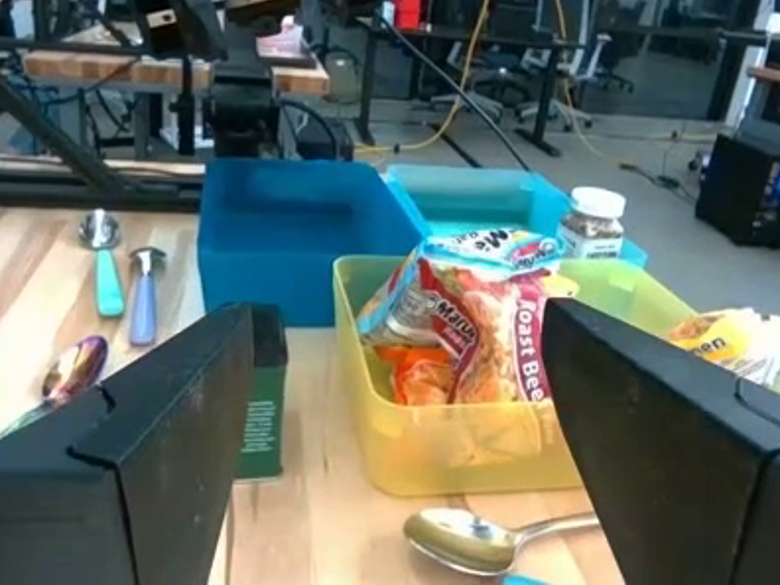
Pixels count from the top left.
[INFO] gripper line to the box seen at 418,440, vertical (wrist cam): down: 17.1 centimeters
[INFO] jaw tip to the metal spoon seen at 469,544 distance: 25.0 centimeters
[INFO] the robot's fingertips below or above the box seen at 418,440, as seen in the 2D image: above
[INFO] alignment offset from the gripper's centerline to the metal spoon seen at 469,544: right: 4.7 centimeters / down: 20.0 centimeters
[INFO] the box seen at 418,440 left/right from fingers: right: 2.5 centimeters
